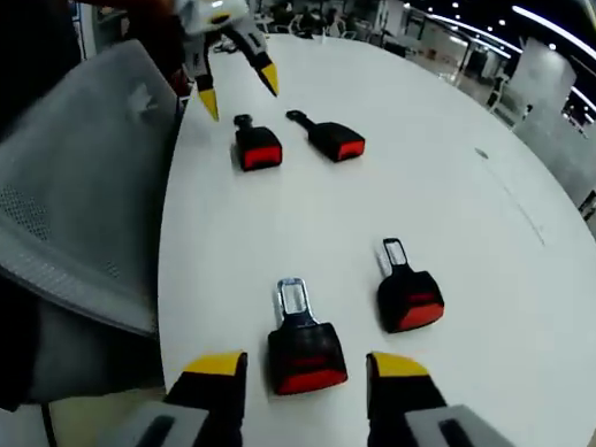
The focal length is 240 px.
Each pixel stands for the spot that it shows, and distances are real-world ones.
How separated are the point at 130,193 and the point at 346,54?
3.649ft

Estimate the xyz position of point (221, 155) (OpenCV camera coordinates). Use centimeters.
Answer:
(-10.0, -9.1, 30.2)

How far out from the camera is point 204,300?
17.9 centimetres

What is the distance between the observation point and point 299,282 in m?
0.196

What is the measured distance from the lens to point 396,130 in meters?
0.406

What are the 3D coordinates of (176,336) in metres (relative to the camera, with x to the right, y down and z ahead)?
(-0.094, 0.085, 0.157)

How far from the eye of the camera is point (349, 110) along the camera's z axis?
43.3 centimetres

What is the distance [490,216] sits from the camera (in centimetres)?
28.8

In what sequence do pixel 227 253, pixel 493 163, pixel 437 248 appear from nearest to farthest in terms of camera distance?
pixel 227 253 → pixel 437 248 → pixel 493 163

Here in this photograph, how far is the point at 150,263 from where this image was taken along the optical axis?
0.702ft

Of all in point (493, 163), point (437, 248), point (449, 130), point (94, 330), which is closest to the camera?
point (94, 330)

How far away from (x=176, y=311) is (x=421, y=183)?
0.330 metres

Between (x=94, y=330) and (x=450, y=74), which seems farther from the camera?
(x=450, y=74)

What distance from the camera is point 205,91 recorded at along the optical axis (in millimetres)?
262

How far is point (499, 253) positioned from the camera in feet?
0.799

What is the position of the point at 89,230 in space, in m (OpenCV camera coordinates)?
(-0.170, 0.000, 0.145)

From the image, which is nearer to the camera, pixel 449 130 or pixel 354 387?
pixel 354 387

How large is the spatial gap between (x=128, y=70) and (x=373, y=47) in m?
1.737

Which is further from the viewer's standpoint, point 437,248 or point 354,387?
point 437,248

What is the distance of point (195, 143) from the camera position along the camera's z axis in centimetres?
32.2

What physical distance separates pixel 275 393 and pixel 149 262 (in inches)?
6.89

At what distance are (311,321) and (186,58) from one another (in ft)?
1.061

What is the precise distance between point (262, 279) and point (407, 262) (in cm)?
13.5
